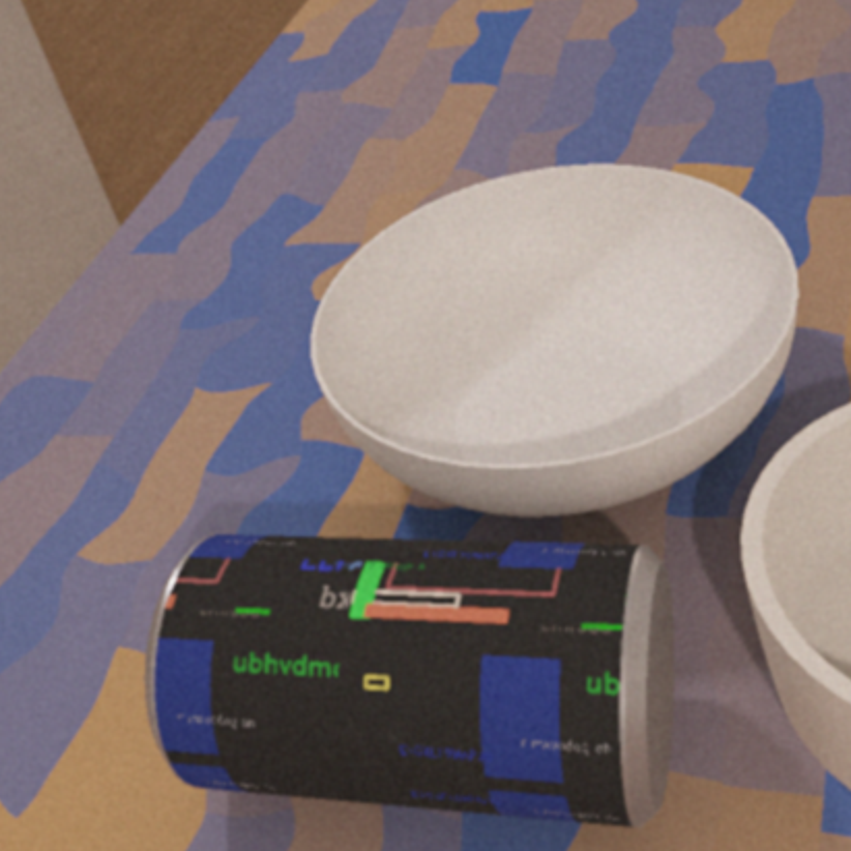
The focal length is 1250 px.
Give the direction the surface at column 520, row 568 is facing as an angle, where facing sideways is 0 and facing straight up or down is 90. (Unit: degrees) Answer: 76 degrees
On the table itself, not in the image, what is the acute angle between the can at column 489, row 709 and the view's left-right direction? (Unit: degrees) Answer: 13 degrees
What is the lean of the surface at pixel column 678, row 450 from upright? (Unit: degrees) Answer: 8 degrees
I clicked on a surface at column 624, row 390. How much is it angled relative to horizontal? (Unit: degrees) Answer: 0 degrees
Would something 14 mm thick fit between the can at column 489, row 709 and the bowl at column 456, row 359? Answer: yes
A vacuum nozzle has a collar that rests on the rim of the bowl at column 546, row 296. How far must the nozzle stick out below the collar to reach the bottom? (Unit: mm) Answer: 49 mm
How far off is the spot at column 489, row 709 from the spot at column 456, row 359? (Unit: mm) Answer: 189 mm
